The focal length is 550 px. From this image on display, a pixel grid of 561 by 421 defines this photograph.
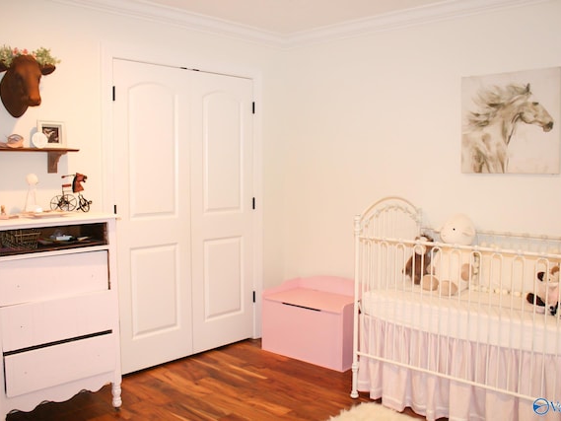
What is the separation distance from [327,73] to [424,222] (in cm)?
135

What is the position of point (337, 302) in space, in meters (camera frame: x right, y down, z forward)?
(0.39, 0.63, 3.83)

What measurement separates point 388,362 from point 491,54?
1917 millimetres

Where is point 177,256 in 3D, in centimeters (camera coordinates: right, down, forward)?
(-70, 31, 376)

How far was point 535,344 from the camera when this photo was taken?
2618 mm

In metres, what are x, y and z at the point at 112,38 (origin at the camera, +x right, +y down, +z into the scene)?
(-1.01, -1.03, 3.34)

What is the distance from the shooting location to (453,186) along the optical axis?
11.6 ft

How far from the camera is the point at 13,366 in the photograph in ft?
8.62

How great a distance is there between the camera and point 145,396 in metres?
3.22

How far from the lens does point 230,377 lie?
352cm

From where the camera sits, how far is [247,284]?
424cm

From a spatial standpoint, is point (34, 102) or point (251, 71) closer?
point (34, 102)

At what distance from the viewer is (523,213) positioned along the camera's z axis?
3.26 m

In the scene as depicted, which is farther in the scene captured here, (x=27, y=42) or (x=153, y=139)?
(x=153, y=139)

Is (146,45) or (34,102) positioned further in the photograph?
(146,45)

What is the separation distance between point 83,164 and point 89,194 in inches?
7.2

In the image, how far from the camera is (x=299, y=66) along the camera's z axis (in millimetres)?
4351

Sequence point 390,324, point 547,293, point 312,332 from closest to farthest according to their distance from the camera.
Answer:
point 547,293 < point 390,324 < point 312,332

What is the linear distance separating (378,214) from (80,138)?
189 centimetres

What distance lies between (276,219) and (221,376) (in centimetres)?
137

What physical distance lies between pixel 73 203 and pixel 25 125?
0.50 meters

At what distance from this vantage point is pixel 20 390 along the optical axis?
2.66 meters

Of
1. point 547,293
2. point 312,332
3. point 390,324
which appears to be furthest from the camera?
point 312,332
